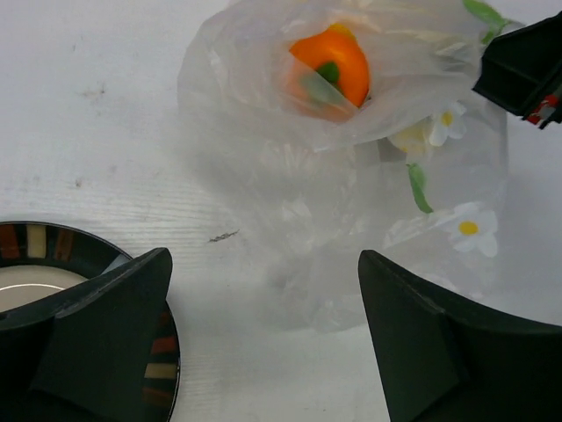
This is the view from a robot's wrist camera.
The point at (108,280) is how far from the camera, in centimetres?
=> 10.4 cm
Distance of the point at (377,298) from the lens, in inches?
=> 4.9 in
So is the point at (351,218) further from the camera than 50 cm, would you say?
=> no
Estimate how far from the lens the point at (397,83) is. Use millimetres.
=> 299 mm
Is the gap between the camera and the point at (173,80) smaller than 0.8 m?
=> yes
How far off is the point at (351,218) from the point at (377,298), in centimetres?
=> 24.6 cm
